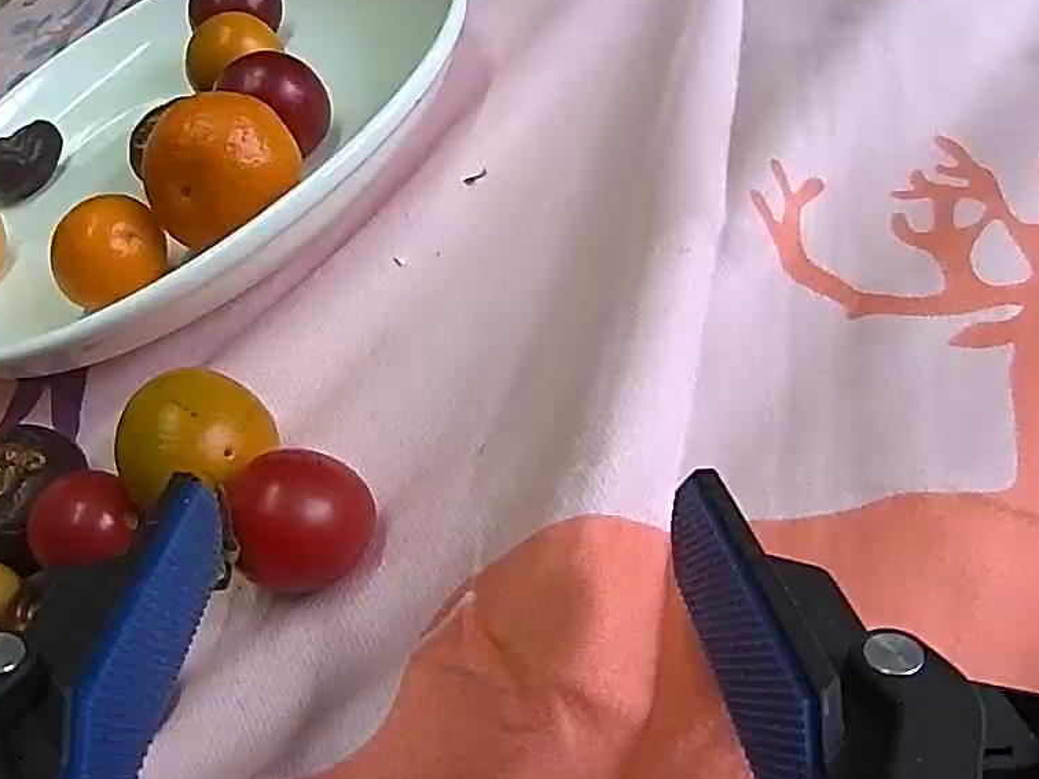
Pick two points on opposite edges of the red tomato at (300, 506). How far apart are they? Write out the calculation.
Actual size ≈ 2.9 cm
Opposite edges: (286, 447), (321, 592)
Apparent size = √((321 - 286)² + (592 - 447)²) = 149 px
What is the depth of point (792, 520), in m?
0.134
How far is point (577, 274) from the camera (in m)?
0.202
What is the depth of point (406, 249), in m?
0.233
